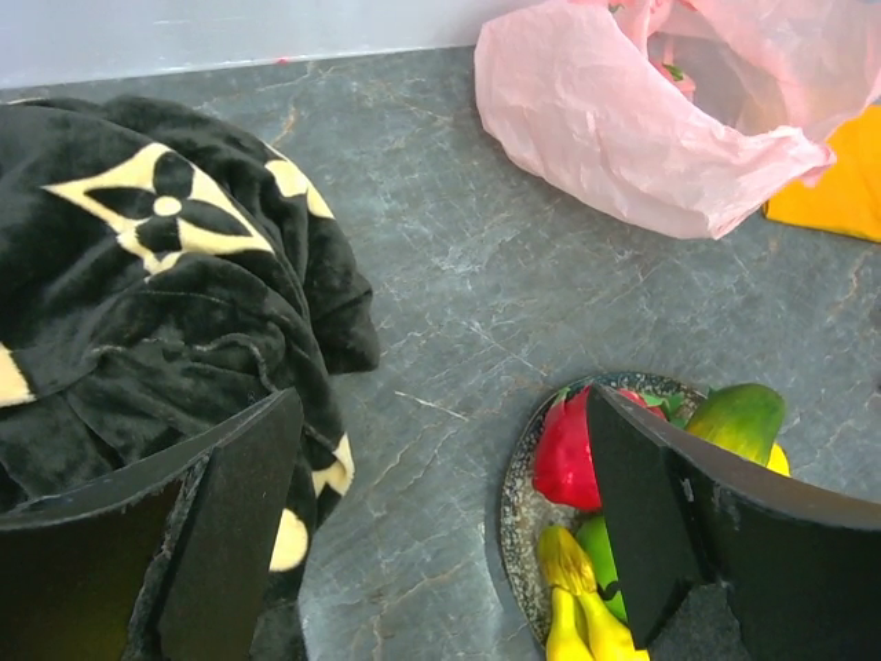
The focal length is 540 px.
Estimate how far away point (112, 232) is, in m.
0.393
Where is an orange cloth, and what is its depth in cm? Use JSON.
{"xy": [843, 205], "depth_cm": 66.2}
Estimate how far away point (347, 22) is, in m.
0.547
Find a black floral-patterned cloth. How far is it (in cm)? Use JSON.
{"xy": [182, 281], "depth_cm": 37.5}
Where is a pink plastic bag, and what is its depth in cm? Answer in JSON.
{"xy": [588, 83], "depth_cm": 45.1}
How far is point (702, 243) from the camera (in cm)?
60.8
